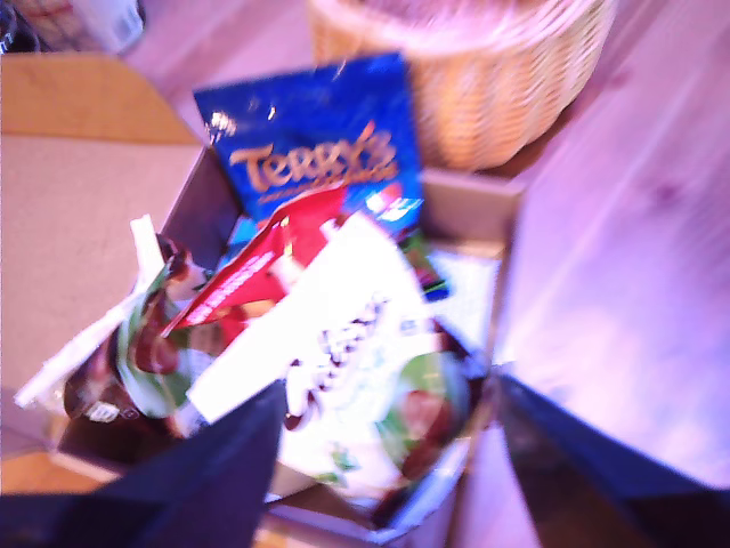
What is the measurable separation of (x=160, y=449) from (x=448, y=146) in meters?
0.26

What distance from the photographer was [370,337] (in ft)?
0.82

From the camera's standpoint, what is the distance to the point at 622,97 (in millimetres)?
382

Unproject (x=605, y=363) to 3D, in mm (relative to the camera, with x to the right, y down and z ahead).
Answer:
(135, 48, 301)

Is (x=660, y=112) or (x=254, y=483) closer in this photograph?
(x=254, y=483)

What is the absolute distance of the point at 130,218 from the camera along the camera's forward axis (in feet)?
1.06

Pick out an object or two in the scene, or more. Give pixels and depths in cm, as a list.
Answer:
- white Galaxy bag (342,365): 24.4 cm
- green-white bag (143,341): 25.8 cm
- red bag (268,267): 27.6 cm

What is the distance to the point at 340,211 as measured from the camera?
28.1 cm

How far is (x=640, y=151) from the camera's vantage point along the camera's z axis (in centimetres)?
35.9

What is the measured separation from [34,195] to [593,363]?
0.38 meters

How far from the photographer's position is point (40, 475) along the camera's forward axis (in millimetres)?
318

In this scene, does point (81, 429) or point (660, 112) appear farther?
point (660, 112)

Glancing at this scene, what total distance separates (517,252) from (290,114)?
0.555 feet

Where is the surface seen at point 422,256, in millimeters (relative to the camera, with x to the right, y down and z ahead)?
(30, -15, 313)

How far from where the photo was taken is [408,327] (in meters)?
0.26

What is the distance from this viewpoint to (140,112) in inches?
12.57

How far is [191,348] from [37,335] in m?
0.10

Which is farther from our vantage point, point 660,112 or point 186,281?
point 660,112
